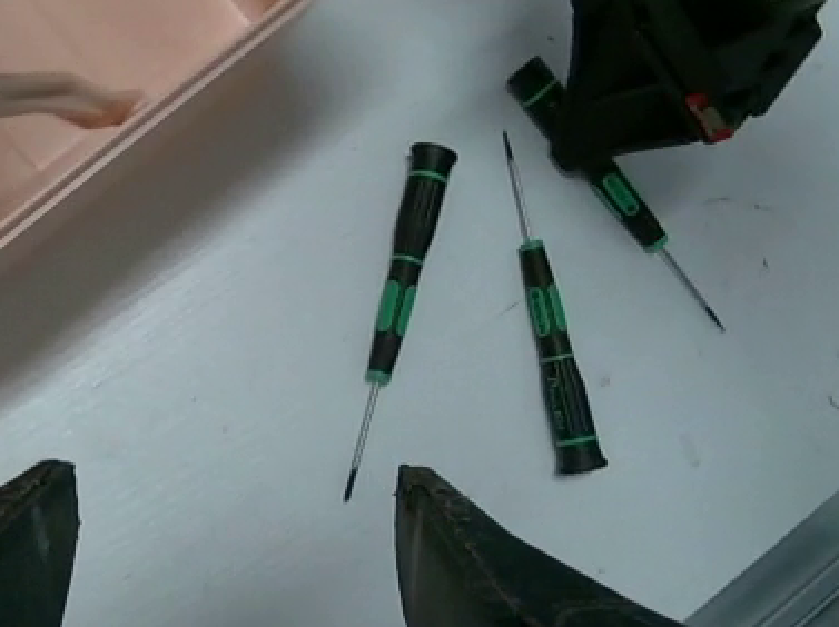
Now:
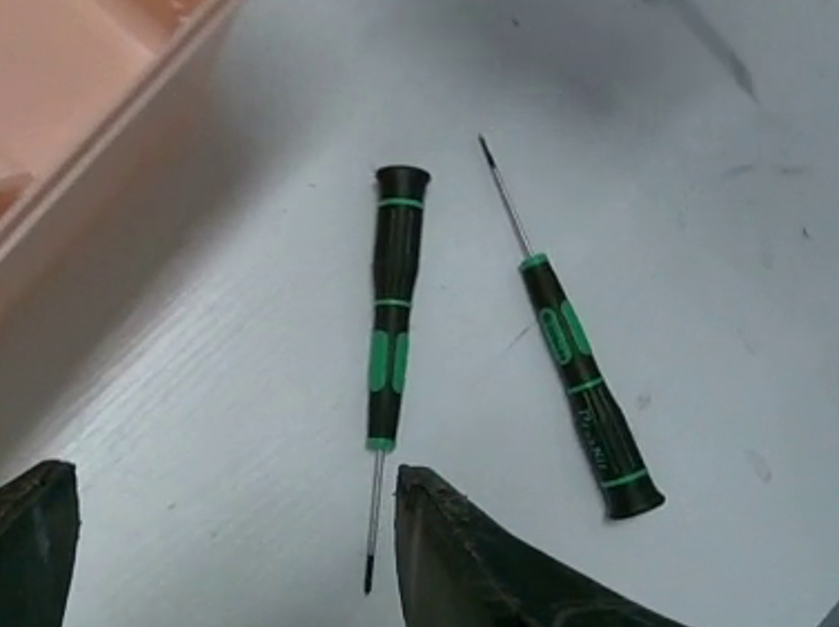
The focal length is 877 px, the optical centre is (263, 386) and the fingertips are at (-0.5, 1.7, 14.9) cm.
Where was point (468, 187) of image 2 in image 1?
[487, 173]
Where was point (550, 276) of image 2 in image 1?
[543, 261]
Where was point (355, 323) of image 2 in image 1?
[373, 271]
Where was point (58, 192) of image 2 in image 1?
[167, 112]
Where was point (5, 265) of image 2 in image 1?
[115, 162]
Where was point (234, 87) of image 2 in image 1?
[305, 52]
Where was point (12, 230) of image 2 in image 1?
[127, 135]
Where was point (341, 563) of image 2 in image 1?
[329, 473]
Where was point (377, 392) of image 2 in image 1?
[382, 332]
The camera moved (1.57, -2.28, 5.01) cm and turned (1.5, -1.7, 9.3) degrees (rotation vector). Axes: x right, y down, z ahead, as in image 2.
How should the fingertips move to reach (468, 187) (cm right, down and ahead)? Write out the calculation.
In image 1: (487, 173)
Lens distortion: small
Corrected for the turn = (487, 173) rotated by (-1.5, 1.7, -9.3) degrees = (478, 160)
Shift in y = 160 - 187 = -27 px
Pixels from centre = 160 - 386 = -226 px
Depth = (focal length * move down - pixels from centre * move ahead) / shift = (877 * (-2.28) - (-226) * 5.01) / (-27) = (-1999.56 - (-1132.26)) / (-27) = -867.3 / (-27) = 32.1 cm
Right of the camera = (x - centre x) * depth / focal length = (468 - 263) * 32.1 / 877 = 7.5 cm
Down from the camera = (y - centre y) * depth / focal length = (187 - 386) * 32.1 / 877 = -7.3 cm
Offset = (right, down, depth) - fingertips = (7.5, -7.3, 32.1) - (-0.5, 1.7, 14.9) = (8.0, -9.0, 17.2) cm
Is that point where the fingertips would close? no
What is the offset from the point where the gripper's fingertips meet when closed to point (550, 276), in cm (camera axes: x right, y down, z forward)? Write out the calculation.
In image 1: (543, 261)
Lens distortion: small
Corrected for the turn = (543, 261) rotated by (-1.5, 1.7, -9.3) degrees = (548, 237)
Shift in y = 237 - 276 = -39 px
Pixels from centre = 237 - 386 = -149 px
Depth = (focal length * move down - pixels from centre * move ahead) / shift = (877 * (-2.28) - (-149) * 5.01) / (-39) = (-1999.56 - (-746.49)) / (-39) = -1253.07 / (-39) = 32.1 cm
Right of the camera = (x - centre x) * depth / focal length = (550 - 263) * 32.1 / 877 = 10.5 cm
Down from the camera = (y - centre y) * depth / focal length = (276 - 386) * 32.1 / 877 = -4.0 cm
Offset = (right, down, depth) - fingertips = (10.5, -4.0, 32.1) - (-0.5, 1.7, 14.9) = (11.0, -5.7, 17.2) cm
Is that point where the fingertips would close? no
